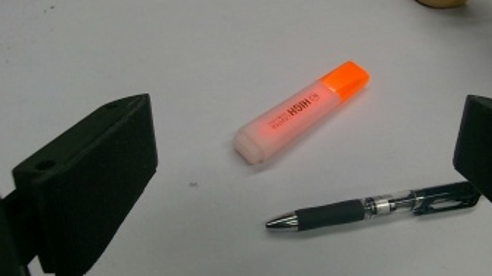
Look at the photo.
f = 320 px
<question>Tell me how wide the orange highlighter near <304, 111> is. Give it in centimeters. A rough figure will do. Leave out the unit.</question>
<answer>2</answer>
<question>Seen from the camera, which is farther off, the black pen near <373, 206> or the orange highlighter near <304, 111>?</question>
<answer>orange highlighter</answer>
